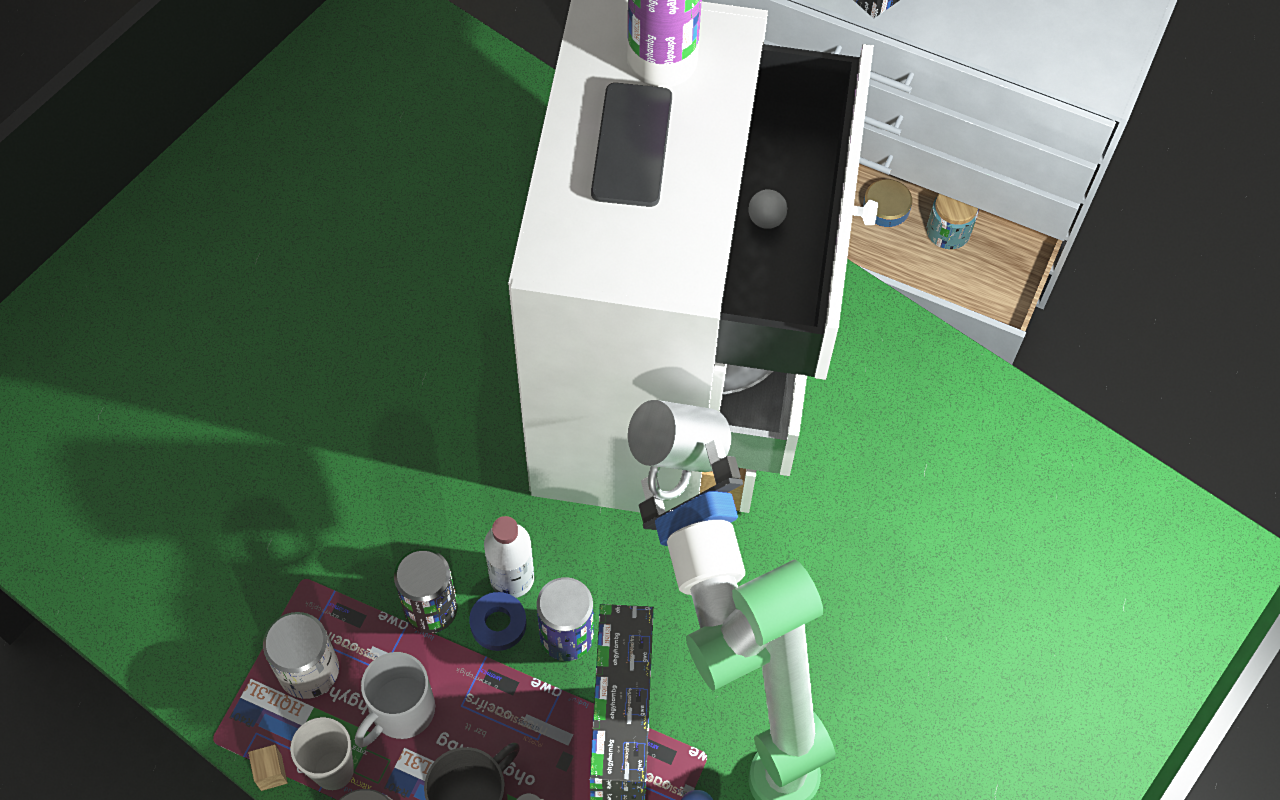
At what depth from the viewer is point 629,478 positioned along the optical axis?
2.17 metres

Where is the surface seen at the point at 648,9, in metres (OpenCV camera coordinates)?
(0.009, -0.394, 1.793)

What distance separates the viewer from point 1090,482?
2289 millimetres

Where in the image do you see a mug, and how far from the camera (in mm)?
[395,698], 2142 mm

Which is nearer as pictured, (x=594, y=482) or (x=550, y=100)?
(x=550, y=100)

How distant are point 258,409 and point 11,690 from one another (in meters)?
0.93

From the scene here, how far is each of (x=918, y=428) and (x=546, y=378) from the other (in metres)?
0.59

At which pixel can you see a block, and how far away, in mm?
(267, 767), 2060 mm

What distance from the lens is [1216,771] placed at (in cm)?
288.6

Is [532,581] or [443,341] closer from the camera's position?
[532,581]

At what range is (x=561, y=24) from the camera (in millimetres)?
3532

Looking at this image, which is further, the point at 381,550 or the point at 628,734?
the point at 381,550

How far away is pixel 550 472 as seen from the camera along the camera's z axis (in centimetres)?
219.2

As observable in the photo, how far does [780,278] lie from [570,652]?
1.748 ft

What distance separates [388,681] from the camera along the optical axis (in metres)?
2.15

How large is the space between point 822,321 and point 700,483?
0.41 meters

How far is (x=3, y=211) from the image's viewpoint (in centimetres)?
227.3

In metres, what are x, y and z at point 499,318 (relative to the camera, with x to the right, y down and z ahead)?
(-0.188, -0.109, 2.382)

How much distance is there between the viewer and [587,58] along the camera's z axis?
1.92 m
